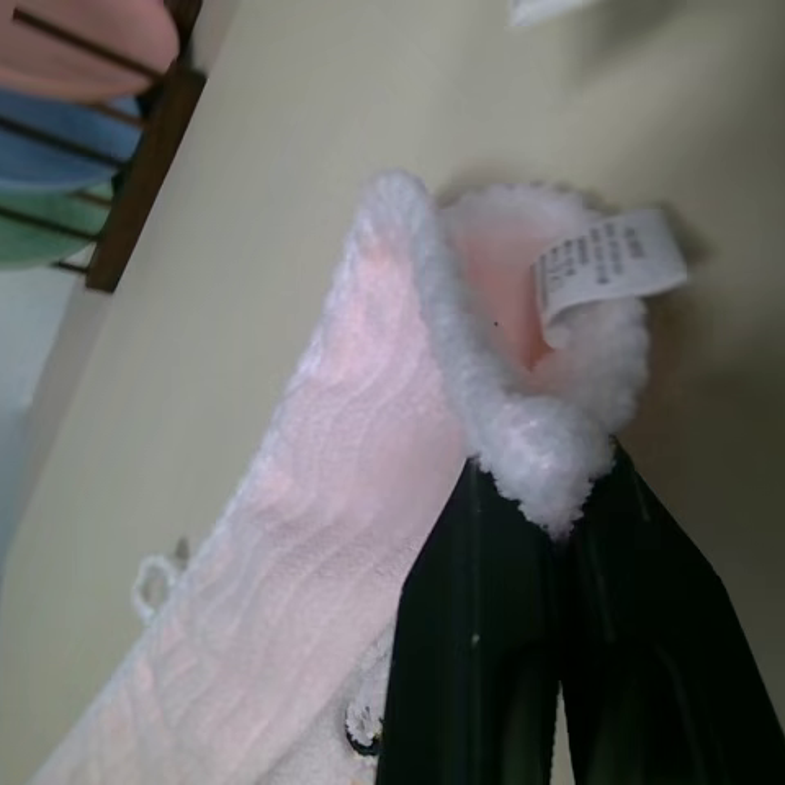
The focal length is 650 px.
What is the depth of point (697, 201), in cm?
9.8
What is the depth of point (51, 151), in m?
0.406
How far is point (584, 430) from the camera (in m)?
0.069
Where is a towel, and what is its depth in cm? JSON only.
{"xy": [272, 620], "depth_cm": 16.2}
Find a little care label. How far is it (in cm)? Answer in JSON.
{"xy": [625, 257], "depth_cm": 10.0}
